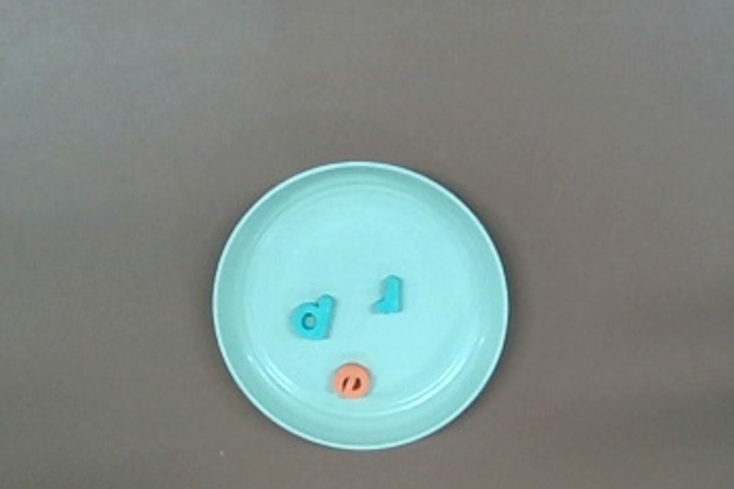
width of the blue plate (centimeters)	19.9
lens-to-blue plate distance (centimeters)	56.7
